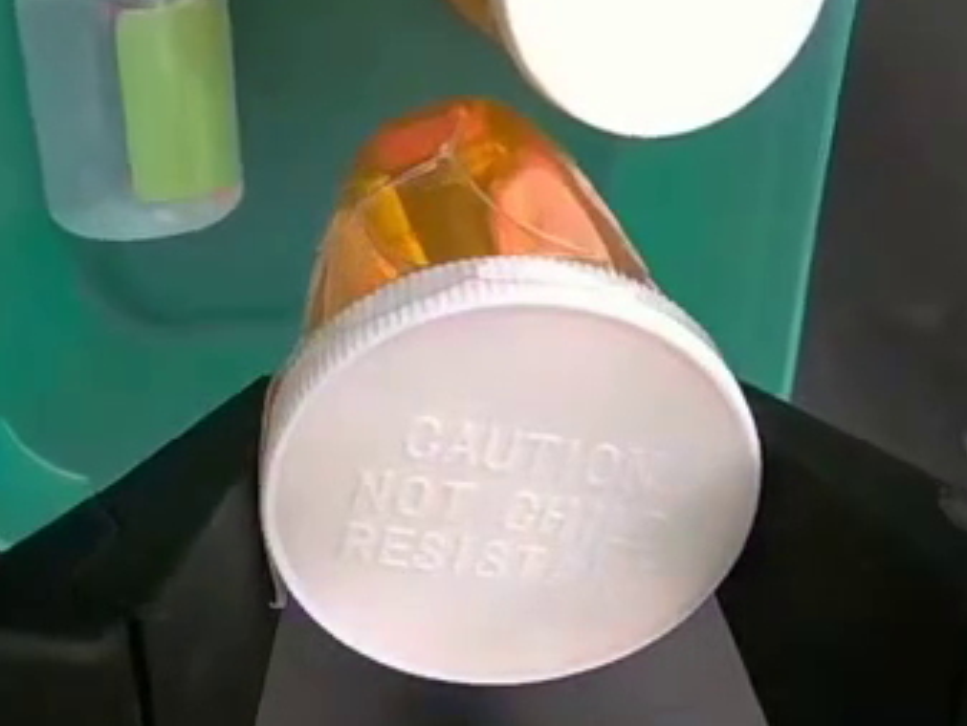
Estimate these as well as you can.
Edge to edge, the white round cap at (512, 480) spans 4.4 centimetres.
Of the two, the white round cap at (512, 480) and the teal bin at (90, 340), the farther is the teal bin.
